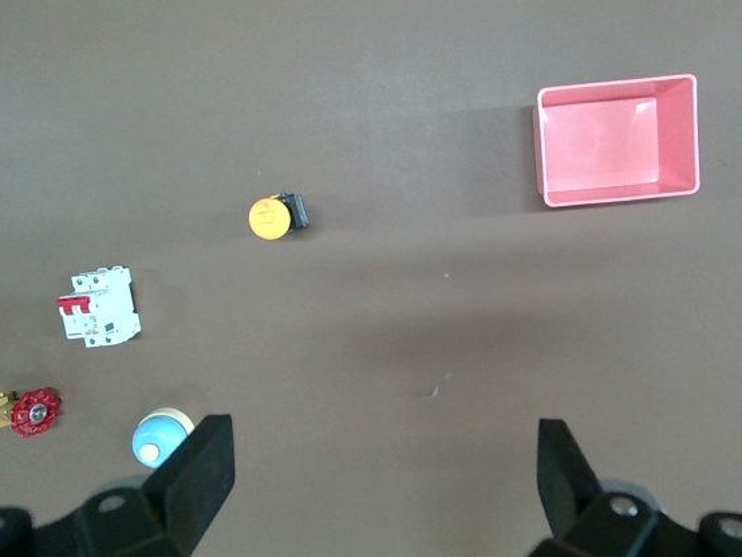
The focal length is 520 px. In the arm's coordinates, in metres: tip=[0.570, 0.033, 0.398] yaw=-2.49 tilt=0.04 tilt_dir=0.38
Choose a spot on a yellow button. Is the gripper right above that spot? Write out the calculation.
Yellow button: at (268, 214)
Spot straight below the gripper: (426, 259)
Error right in the image ≈ -0.144 m
Error up in the image ≈ 0.053 m
Image right, in the arm's axes = (cos(yaw), sin(yaw)) = (cos(-2.49), sin(-2.49)) = (-0.795, -0.606)
Image up, in the arm's axes = (-sin(yaw), cos(yaw)) = (0.606, -0.795)
Move = error right × image right + error up × image up = -0.144 × (-0.795, -0.606) + 0.053 × (0.606, -0.795) = (0.147, 0.045) m
New position = tip + move = (0.570, 0.033) + (0.147, 0.045) = (0.717, 0.078) m
Distance to move = √(0.147² + 0.045²) = 0.154 m
Lined up (within 0.02 m)? 0.154 ≥ 0.02, so no
